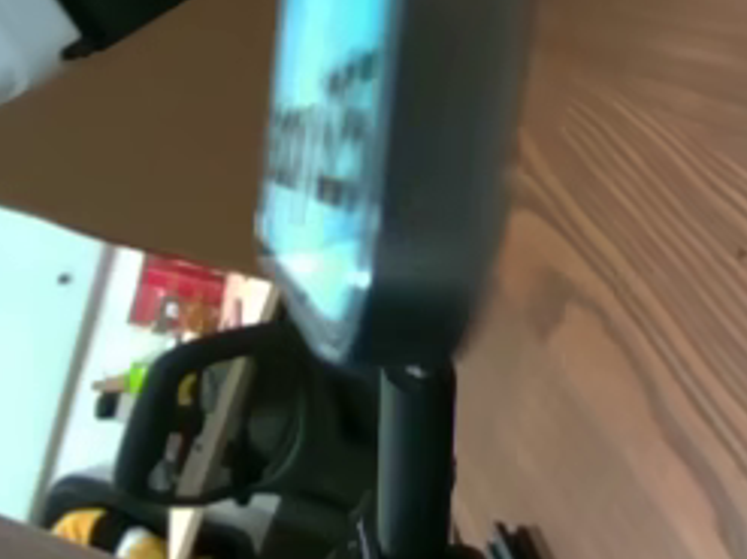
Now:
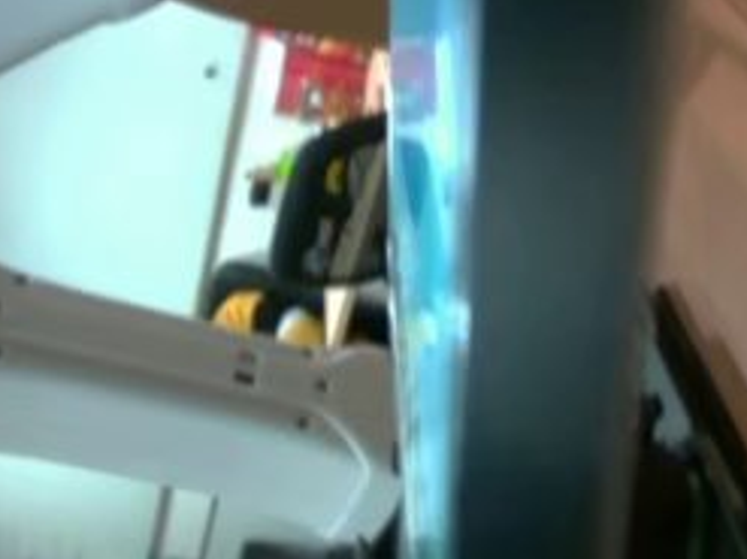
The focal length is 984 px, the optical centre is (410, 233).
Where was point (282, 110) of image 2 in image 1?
[137, 319]
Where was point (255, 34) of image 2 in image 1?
[112, 247]
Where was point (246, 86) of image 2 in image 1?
[99, 295]
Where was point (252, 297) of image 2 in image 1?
[91, 514]
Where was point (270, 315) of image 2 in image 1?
[110, 534]
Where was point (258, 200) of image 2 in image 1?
[105, 412]
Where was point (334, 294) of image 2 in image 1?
[179, 514]
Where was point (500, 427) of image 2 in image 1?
moved
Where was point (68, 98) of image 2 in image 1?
out of view
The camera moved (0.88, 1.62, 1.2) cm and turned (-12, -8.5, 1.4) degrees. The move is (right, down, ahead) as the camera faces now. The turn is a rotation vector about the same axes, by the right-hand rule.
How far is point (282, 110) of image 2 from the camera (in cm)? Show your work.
In image 1: (137, 319)
Lens distortion: small
Corrected for the turn = (137, 319) rotated by (12, 8.5, -1.4) degrees = (289, 117)
Disparity in x = 289 - 282 = 7 px, too small to triangulate
Estimated depth ≈ 238.4 cm
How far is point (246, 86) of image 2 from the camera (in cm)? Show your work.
In image 1: (99, 295)
Lens distortion: small
Corrected for the turn = (99, 295) rotated by (12, 8.5, -1.4) degrees = (251, 95)
Disparity in y = 95 - 86 = 9 px, too small to triangulate
Estimated depth ≈ 241.4 cm
